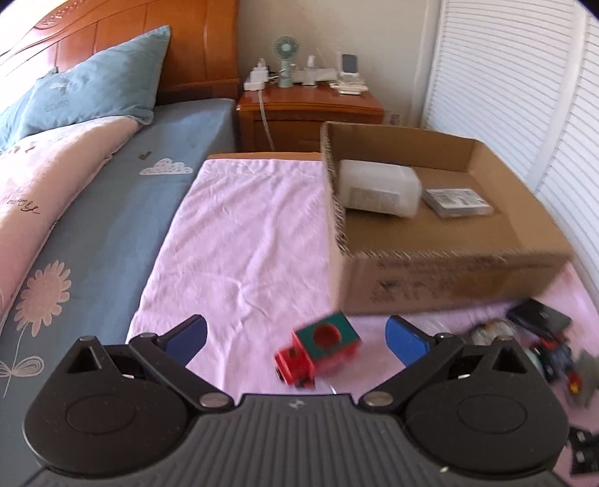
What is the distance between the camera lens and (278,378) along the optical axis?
0.617 ft

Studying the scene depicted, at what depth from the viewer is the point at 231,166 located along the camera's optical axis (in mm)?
380

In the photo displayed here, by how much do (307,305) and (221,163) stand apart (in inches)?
10.39

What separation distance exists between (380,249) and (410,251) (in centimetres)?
3.1

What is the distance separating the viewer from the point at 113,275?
1.128ft

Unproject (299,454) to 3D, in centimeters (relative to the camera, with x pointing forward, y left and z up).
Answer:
(4.3, -0.1, -3.9)

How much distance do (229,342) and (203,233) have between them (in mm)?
131

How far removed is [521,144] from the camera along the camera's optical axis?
53.4 cm

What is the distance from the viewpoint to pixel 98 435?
3.8cm

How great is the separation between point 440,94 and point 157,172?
111.1cm

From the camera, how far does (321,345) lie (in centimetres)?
15.9

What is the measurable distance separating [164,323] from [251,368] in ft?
0.284

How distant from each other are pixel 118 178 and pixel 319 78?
0.808m

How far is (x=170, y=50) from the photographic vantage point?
0.744 m

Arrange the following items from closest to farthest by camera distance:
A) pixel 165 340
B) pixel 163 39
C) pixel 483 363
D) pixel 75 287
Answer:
pixel 483 363, pixel 165 340, pixel 75 287, pixel 163 39

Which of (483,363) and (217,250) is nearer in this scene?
(483,363)

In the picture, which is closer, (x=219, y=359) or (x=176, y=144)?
(x=219, y=359)

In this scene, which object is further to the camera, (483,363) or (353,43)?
(353,43)

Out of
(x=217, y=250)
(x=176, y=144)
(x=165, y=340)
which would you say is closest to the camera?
(x=165, y=340)

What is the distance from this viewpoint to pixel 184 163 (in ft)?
1.834

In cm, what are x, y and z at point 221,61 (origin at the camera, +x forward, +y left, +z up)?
(79.7, 26.4, 66.9)

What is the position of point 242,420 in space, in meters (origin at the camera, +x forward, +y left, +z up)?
(0.052, 0.012, -0.037)

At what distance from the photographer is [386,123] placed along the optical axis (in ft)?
3.903
